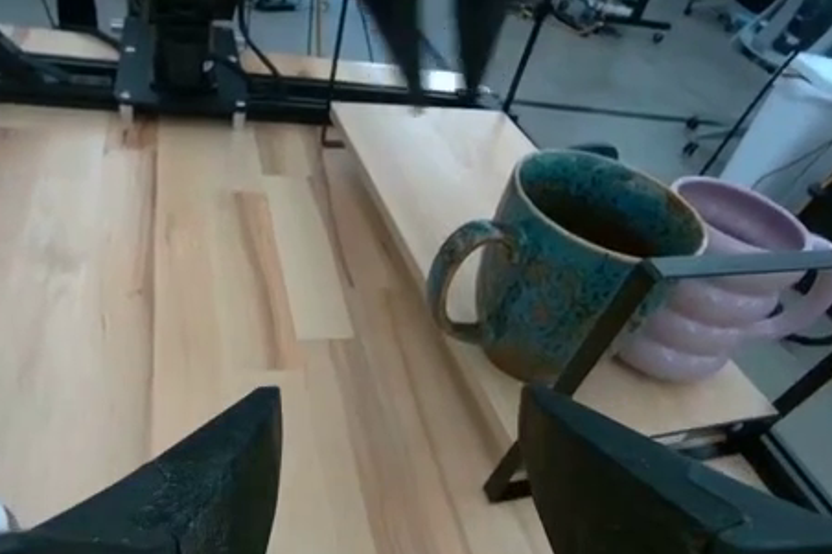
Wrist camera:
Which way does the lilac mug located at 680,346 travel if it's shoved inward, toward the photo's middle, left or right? left
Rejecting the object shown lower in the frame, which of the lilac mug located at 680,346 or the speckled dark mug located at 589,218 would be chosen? the speckled dark mug
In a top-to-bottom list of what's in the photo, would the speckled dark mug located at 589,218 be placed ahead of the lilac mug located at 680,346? yes
